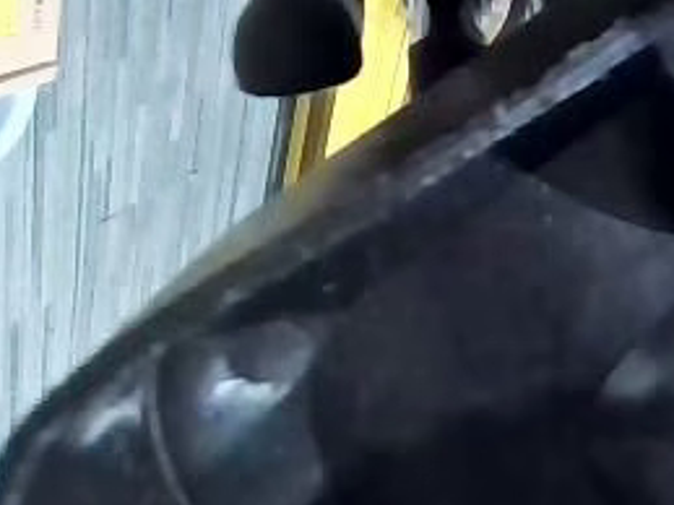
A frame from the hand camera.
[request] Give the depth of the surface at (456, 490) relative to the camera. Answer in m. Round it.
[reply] Approximately 0.22m
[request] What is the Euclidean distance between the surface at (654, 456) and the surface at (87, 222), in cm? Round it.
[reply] Approximately 119cm
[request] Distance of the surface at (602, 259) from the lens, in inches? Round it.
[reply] Approximately 8in
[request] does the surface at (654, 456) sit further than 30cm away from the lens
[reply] No
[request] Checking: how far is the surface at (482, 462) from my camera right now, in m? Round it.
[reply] Approximately 0.22m
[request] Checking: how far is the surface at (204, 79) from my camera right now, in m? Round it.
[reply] Approximately 1.46m
